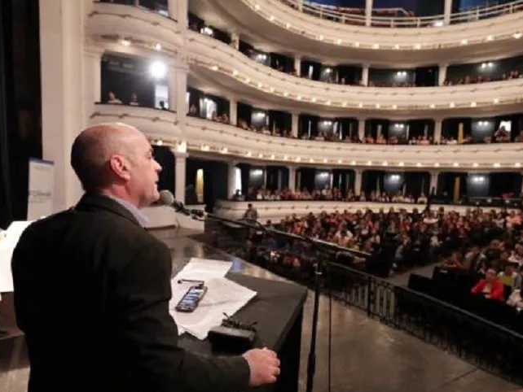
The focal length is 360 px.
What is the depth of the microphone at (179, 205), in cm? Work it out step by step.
Edges: (158, 196), (204, 213)
Physical size parallel to the image plane ~ 26.3 cm
Apparent size = sqrt((204 - 158)**2 + (213 - 196)**2) = 49 px
Depth = focal length * physical size / apparent size = 360 * 26.3 / 49 = 193.2 cm
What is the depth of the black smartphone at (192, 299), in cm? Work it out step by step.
Edges: (203, 283), (181, 312)
Physical size parallel to the image plane ~ 13.5 cm
Apparent size = sqrt((203 - 181)**2 + (312 - 283)**2) = 36 px
Depth = focal length * physical size / apparent size = 360 * 13.5 / 36 = 135.0 cm
